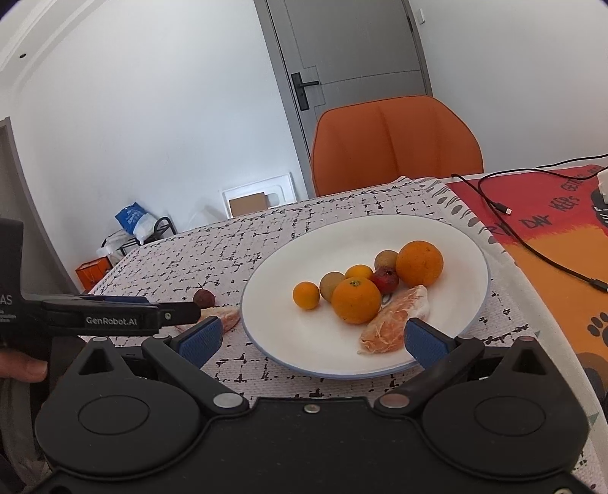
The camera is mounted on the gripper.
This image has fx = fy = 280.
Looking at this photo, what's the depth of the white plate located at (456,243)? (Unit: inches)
It's 9.2 in away.
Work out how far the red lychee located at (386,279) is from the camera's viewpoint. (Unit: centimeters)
About 23.4 cm from the camera.
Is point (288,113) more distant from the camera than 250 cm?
No
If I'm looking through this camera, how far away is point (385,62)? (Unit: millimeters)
It's about 1356 mm away.
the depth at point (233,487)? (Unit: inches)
Close to 1.3 in.
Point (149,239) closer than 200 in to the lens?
Yes
